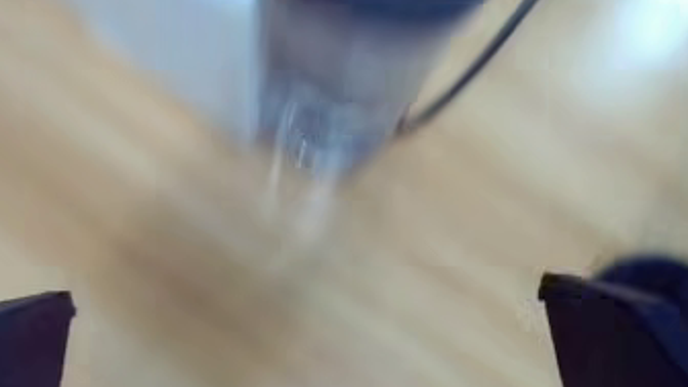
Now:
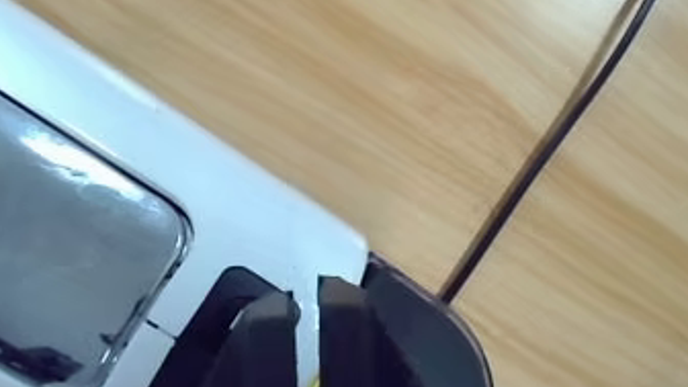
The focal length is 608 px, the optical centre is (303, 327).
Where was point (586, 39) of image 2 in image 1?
out of view
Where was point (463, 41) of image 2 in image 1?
out of view
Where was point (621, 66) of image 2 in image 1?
out of view
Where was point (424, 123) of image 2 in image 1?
out of view
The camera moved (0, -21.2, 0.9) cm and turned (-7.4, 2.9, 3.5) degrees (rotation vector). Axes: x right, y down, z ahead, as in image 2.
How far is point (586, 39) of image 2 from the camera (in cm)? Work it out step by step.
Match in image 1: out of view, so can't triangulate
Depth by eye ~ 38.0 cm
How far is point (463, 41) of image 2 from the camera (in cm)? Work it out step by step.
Match in image 1: out of view, so can't triangulate
Depth by eye ~ 37.0 cm
